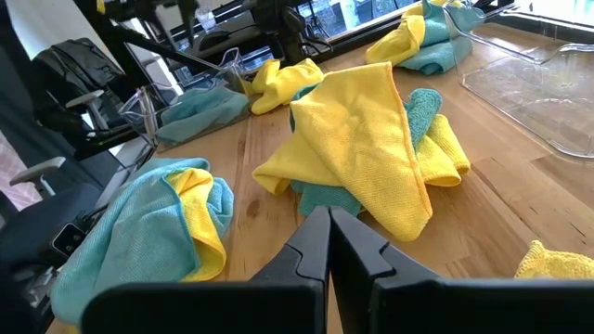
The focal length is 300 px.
Which way should a virtual pan shift the view, left or right, so that the teal towel near column 136, row 247 drifts toward the centre?
1) left
2) right
-> 1
Splitting the photo down the middle, which half would be safe to throw away if the part of the yellow cloth near column 545, row 263 is needed, left or right?
1) left
2) right
-> 1
